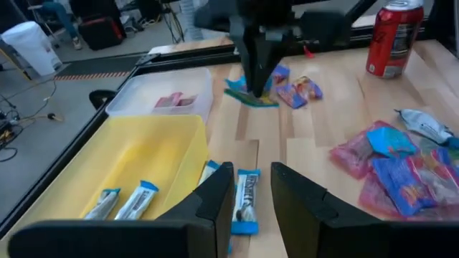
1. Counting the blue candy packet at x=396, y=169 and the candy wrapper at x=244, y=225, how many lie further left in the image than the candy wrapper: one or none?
none
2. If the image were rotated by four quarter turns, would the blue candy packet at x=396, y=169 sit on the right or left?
right
